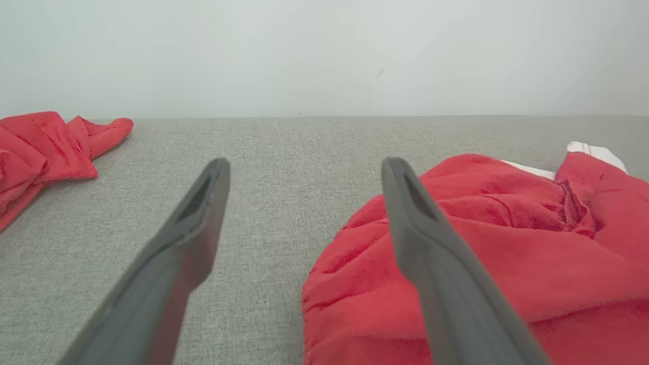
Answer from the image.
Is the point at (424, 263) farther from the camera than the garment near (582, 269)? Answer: No.
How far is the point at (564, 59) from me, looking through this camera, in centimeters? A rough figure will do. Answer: 64 cm.
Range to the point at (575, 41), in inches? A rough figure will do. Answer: 25 in.
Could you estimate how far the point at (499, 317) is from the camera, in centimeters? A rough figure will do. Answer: 7 cm.
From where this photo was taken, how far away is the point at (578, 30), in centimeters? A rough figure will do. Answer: 62 cm.
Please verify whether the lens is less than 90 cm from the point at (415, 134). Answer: Yes.
